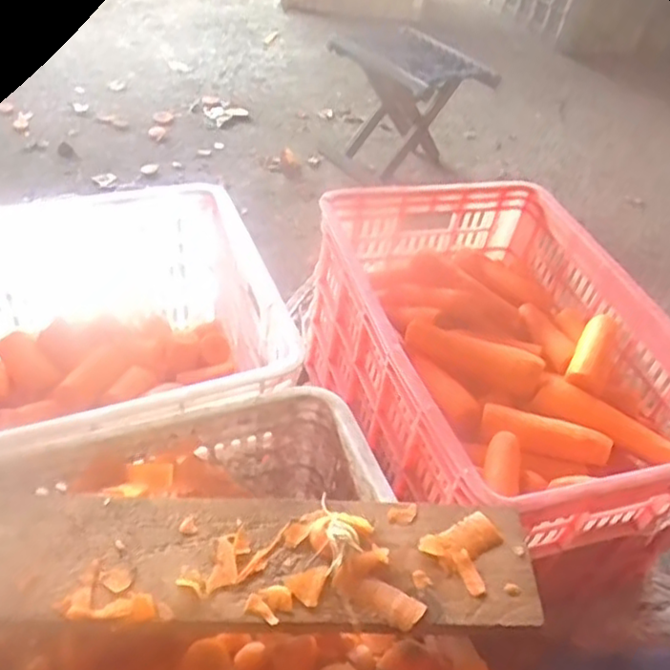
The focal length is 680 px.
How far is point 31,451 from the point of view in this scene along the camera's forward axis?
575 mm

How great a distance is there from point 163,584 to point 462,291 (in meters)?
0.617

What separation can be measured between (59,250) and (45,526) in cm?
49.7

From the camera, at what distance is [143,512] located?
0.526 m

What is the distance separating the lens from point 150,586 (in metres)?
0.483

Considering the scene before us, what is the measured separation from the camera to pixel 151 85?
1.629 meters

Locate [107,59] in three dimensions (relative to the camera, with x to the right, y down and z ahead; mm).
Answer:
(-579, -701, 1721)

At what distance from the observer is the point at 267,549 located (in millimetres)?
514

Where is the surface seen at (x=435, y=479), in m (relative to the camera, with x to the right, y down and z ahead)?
(0.101, 0.145, 0.680)

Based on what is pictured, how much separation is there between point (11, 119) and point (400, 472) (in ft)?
4.027

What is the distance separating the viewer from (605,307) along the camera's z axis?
880 mm

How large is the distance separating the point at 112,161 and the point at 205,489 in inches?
40.07

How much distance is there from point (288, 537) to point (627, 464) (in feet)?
1.489

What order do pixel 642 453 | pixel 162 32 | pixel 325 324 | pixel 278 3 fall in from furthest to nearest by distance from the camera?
pixel 278 3, pixel 162 32, pixel 325 324, pixel 642 453

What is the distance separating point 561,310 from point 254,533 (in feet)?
1.951

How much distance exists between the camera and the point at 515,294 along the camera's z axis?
956 mm

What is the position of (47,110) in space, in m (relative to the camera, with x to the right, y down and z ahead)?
(-0.642, -0.501, 1.508)

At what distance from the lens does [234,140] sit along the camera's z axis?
1530 millimetres

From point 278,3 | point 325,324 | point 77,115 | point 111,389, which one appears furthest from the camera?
point 278,3

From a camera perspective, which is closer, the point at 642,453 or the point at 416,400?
the point at 416,400

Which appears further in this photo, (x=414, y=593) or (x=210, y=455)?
(x=210, y=455)

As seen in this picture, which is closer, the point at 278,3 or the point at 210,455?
the point at 210,455

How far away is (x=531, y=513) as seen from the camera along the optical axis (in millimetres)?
608
